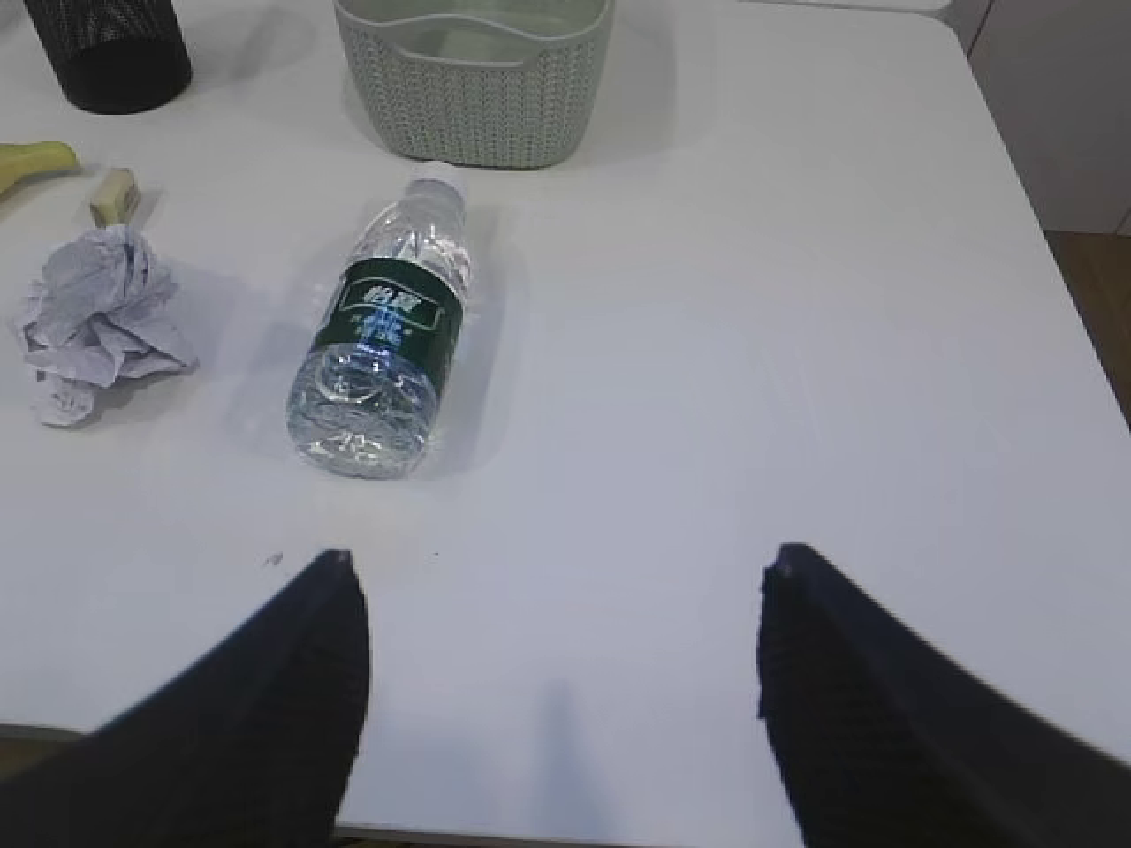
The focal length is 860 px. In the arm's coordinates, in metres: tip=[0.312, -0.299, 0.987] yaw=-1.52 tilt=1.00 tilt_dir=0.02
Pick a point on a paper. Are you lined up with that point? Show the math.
Paper: at (96, 327)
Spot straight below the gripper: (523, 808)
Gap right in the picture ≈ -0.190 m
Gap up in the picture ≈ 0.191 m
Picture right, in the arm's axes = (cos(yaw), sin(yaw)) = (cos(-1.52), sin(-1.52)) = (0.051, -0.999)
Picture up, in the arm's axes = (-sin(yaw), cos(yaw)) = (0.999, 0.051)
Move = gap right × picture right + gap up × picture up = -0.190 × (0.051, -0.999) + 0.191 × (0.999, 0.051) = (0.181, 0.200) m
Target = tip + move = (0.312, -0.299) + (0.181, 0.200) = (0.493, -0.099) m
Distance to move = √(0.181² + 0.200²) = 0.270 m
Lined up (within 0.02 m)? 0.270 ≥ 0.02, so no
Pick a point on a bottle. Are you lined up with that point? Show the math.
Bottle: at (366, 389)
Spot straight below the gripper: (523, 808)
Gap right in the picture ≈ -0.067 m
Gap up in the picture ≈ 0.149 m
Picture right, in the arm's axes = (cos(yaw), sin(yaw)) = (cos(-1.52), sin(-1.52)) = (0.051, -0.999)
Picture up, in the arm's axes = (-sin(yaw), cos(yaw)) = (0.999, 0.051)
Move = gap right × picture right + gap up × picture up = -0.067 × (0.051, -0.999) + 0.149 × (0.999, 0.051) = (0.145, 0.075) m
Target = tip + move = (0.312, -0.299) + (0.145, 0.075) = (0.457, -0.224) m
Distance to move = √(0.145² + 0.075²) = 0.163 m
Lined up (within 0.02 m)? 0.163 ≥ 0.02, so no
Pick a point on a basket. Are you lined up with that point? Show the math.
Basket: at (485, 83)
Spot straight below the gripper: (523, 808)
Gap right in the picture ≈ -0.026 m
Gap up in the picture ≈ 0.350 m
Picture right, in the arm's axes = (cos(yaw), sin(yaw)) = (cos(-1.52), sin(-1.52)) = (0.051, -0.999)
Picture up, in the arm's axes = (-sin(yaw), cos(yaw)) = (0.999, 0.051)
Move = gap right × picture right + gap up × picture up = -0.026 × (0.051, -0.999) + 0.350 × (0.999, 0.051) = (0.348, 0.044) m
Target = tip + move = (0.312, -0.299) + (0.348, 0.044) = (0.660, -0.255) m
Distance to move = √(0.348² + 0.044²) = 0.351 m
Lined up (within 0.02 m)? 0.351 ≥ 0.02, so no
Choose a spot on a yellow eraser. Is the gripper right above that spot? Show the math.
Yellow eraser: at (115, 198)
Spot straight below the gripper: (523, 808)
Gap right in the picture ≈ -0.220 m
Gap up in the picture ≈ 0.300 m
Picture right, in the arm's axes = (cos(yaw), sin(yaw)) = (cos(-1.52), sin(-1.52)) = (0.051, -0.999)
Picture up, in the arm's axes = (-sin(yaw), cos(yaw)) = (0.999, 0.051)
Move = gap right × picture right + gap up × picture up = -0.220 × (0.051, -0.999) + 0.300 × (0.999, 0.051) = (0.288, 0.235) m
Target = tip + move = (0.312, -0.299) + (0.288, 0.235) = (0.600, -0.064) m
Distance to move = √(0.288² + 0.235²) = 0.372 m
Lined up (within 0.02 m)? 0.372 ≥ 0.02, so no
